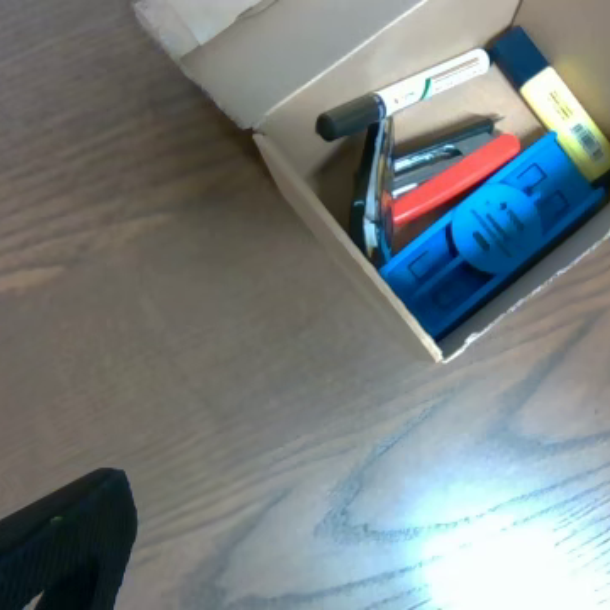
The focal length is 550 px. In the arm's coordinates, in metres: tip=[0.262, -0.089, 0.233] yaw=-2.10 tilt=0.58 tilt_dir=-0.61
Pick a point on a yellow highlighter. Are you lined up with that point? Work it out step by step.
Yellow highlighter: at (519, 58)
Spot straight below the gripper: (358, 410)
Error right in the picture ≈ 0.098 m
Error up in the picture ≈ 0.222 m
Picture right, in the arm's axes = (cos(yaw), sin(yaw)) = (cos(-2.10), sin(-2.10)) = (-0.505, -0.863)
Picture up, in the arm's axes = (-sin(yaw), cos(yaw)) = (0.863, -0.505)
Move = error right * picture right + error up * picture up = 0.098 * (-0.505, -0.863) + 0.222 * (0.863, -0.505) = (0.142, -0.197) m
Target = tip + move = (0.262, -0.089) + (0.142, -0.197) = (0.404, -0.286) m
Distance to move = sqrt(0.142^2 + (-0.197)^2) = 0.243 m
Lined up (within 0.02 m)? 0.243 >= 0.02, so no
